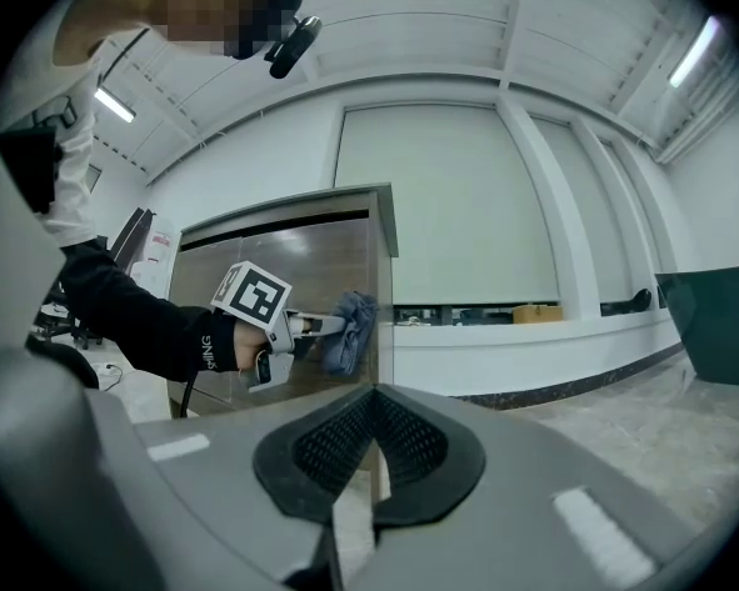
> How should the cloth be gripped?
Pinch a bunched fold firmly.
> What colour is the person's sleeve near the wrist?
The sleeve near the wrist is black.
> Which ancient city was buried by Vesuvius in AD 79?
Pompeii was buried by the eruption of Vesuvius in AD 79.
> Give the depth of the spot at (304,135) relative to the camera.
1236 mm from the camera.
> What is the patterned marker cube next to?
The marker cube is next to the person's wrist, just above the hand-held gripper.
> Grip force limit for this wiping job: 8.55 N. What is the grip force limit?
The grip force limit is 8.55 N.
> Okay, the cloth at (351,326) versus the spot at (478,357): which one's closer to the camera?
Looks like the cloth at (351,326).
